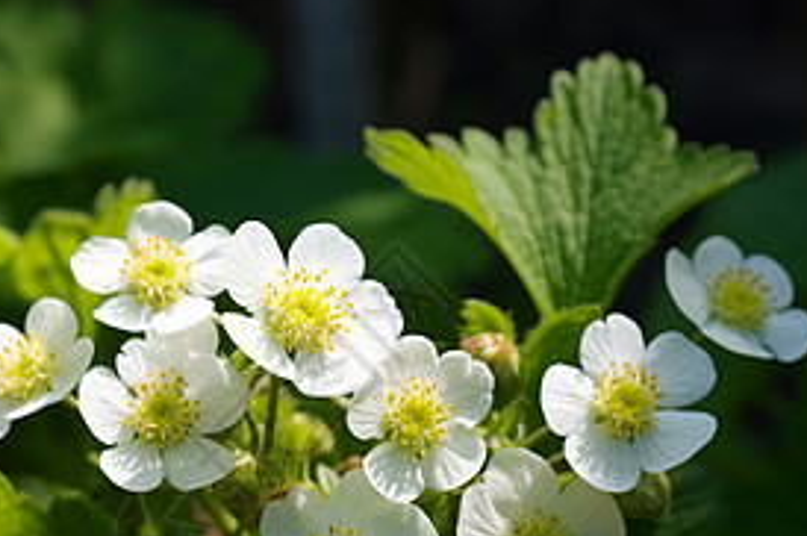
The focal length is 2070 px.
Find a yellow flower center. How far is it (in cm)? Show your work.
Pixel: (307, 310)
Edge pixels: (266, 298), (349, 328)
Apparent size = sqrt((349 - 266)**2 + (328 - 298)**2) = 88 px
True size ~ 1.3 cm
Depth = focal length * true size / apparent size = 2070 * 1.3 / 88 = 30.6 cm
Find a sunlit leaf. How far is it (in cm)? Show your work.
Pixel: (575, 181)
Edge pixels: (416, 189), (752, 157)
Apparent size = sqrt((752 - 416)**2 + (189 - 157)**2) = 338 px
True size ~ 5.9 cm
Depth = focal length * true size / apparent size = 2070 * 5.9 / 338 = 36.1 cm
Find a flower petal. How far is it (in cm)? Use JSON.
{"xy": [481, 528], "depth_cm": 29.9}
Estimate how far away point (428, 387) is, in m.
0.300
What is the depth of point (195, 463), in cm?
29.8
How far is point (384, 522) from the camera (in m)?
0.299
